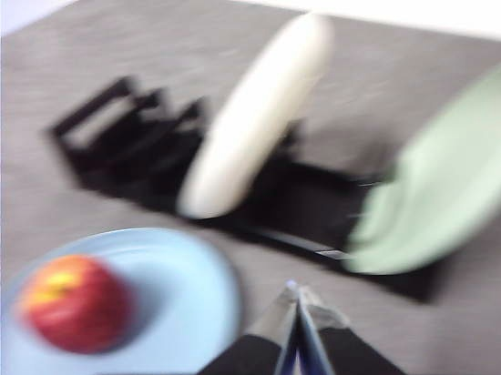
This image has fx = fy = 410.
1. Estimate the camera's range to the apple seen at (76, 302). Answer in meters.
Estimated at 0.282 m.
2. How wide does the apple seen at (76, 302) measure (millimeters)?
Around 78 mm across.
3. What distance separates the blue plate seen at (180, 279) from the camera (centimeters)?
The blue plate seen at (180, 279) sits about 36.5 cm away.
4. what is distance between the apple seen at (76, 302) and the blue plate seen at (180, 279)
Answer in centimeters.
Approximately 9.6 cm.
